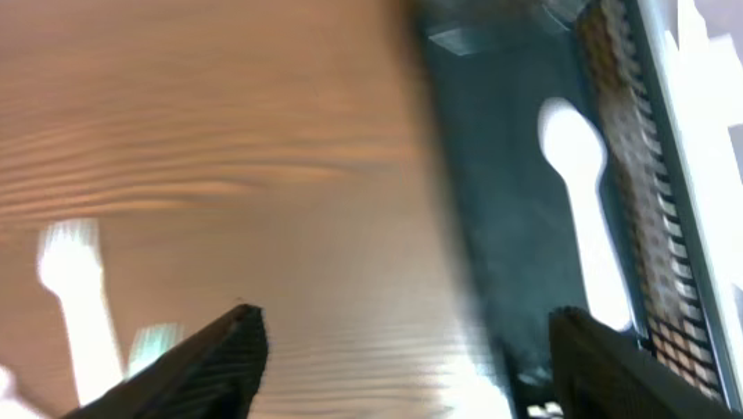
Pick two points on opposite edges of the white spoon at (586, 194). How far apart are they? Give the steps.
True size ≈ 16.5 cm
Edges: (558, 98), (626, 327)
Size in pixels = √((626 - 558)² + (327 - 98)²) = 239 px
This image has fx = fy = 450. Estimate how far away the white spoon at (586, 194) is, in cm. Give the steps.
Distance from the camera = focal length × true size / size in pixels = 450 × 16.5 / 239 = 31.1 cm
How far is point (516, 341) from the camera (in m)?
0.318
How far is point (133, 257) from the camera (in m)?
0.351
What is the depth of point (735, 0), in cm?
30.2
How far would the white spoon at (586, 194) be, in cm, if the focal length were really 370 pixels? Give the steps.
Distance from the camera = focal length × true size / size in pixels = 370 × 16.5 / 239 = 25.5 cm
